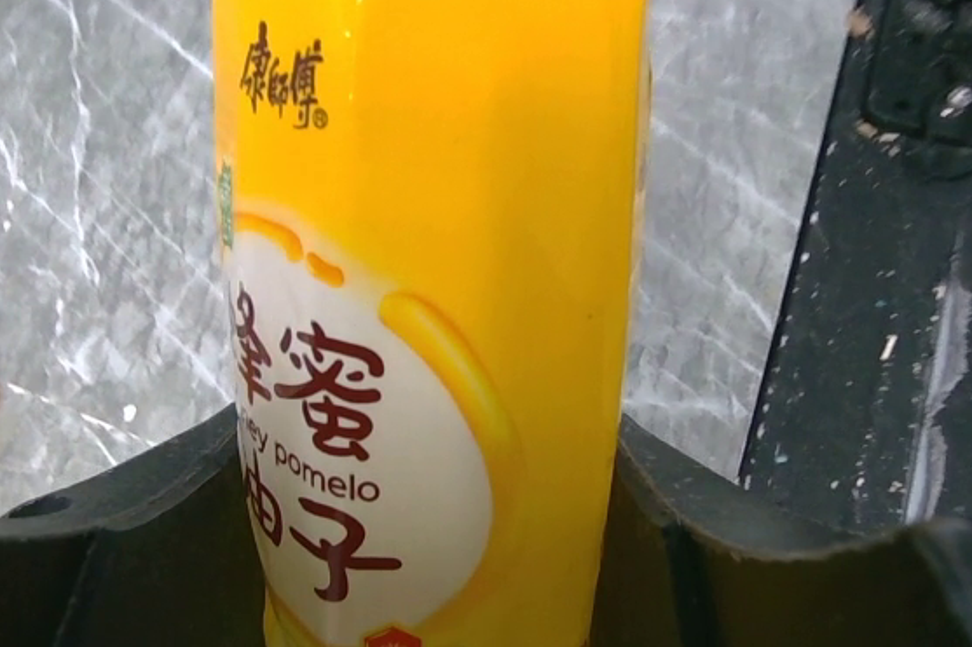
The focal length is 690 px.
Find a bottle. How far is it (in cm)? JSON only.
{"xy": [435, 74], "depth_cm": 5.7}
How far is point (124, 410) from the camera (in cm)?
30.2
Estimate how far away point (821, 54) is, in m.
0.338
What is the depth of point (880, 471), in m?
0.274
